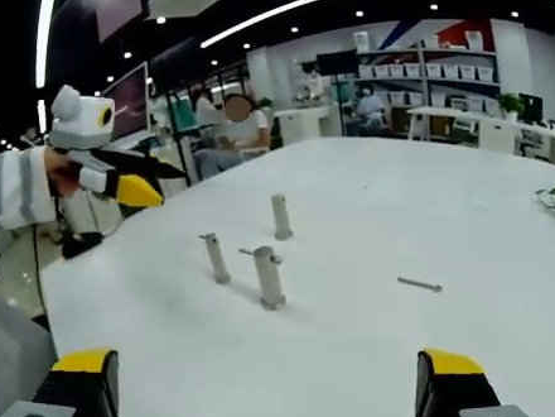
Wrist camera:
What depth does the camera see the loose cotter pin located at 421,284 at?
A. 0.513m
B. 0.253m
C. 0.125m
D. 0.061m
B.
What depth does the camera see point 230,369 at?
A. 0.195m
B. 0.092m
A.
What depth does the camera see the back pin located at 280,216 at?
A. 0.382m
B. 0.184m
A.
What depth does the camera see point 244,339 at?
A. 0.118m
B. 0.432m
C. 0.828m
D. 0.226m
D.
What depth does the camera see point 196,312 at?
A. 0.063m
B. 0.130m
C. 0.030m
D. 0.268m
D.
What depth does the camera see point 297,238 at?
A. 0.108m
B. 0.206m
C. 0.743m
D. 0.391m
D.
